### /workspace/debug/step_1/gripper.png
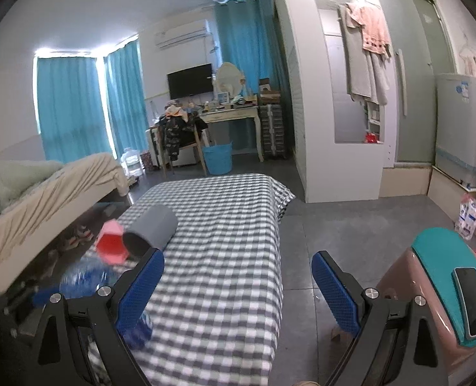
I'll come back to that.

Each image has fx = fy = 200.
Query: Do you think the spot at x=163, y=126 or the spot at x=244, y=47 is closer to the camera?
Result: The spot at x=163, y=126 is in front.
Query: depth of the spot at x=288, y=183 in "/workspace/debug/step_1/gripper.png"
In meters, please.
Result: Estimated at 1.74 m.
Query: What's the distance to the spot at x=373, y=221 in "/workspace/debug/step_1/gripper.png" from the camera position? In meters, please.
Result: 1.05 m.
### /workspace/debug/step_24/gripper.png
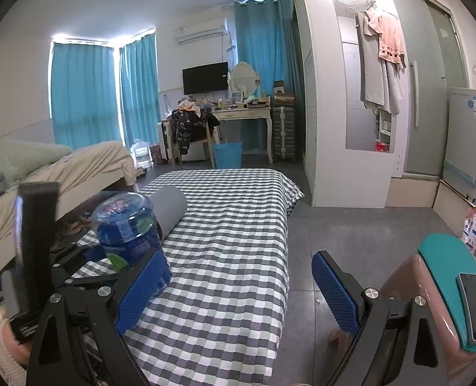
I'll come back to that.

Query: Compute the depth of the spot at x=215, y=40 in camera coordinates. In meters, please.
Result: Its depth is about 2.27 m.
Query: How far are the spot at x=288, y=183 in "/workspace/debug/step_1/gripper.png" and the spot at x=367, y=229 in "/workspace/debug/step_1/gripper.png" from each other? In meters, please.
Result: Just about 0.87 m.
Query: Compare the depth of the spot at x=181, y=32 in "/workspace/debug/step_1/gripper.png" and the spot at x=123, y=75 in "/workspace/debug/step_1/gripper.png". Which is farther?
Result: It's the spot at x=123, y=75 in "/workspace/debug/step_1/gripper.png".
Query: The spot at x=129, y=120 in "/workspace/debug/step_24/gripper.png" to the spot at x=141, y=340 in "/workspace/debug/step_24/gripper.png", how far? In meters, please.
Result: Best guess: 4.00 m.
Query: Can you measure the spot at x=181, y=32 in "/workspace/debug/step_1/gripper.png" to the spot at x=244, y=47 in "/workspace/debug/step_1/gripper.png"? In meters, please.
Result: Roughly 1.01 m.
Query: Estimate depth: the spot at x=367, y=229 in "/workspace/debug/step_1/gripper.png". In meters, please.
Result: Looks like 0.99 m.
